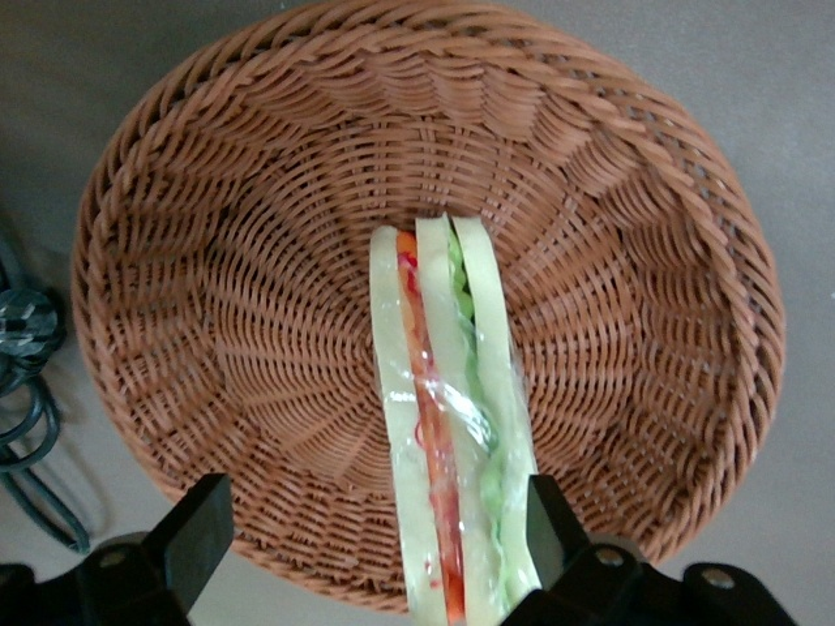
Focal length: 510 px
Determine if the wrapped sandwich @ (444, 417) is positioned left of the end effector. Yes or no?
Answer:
No
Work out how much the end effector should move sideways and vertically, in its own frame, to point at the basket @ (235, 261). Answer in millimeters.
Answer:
76 millimeters left, 66 millimeters up
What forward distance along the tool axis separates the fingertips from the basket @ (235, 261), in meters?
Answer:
About 0.091 meters
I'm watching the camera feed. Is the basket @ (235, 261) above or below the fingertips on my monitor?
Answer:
Above
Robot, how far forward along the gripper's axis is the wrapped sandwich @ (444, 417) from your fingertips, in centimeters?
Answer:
About 1.7 centimeters
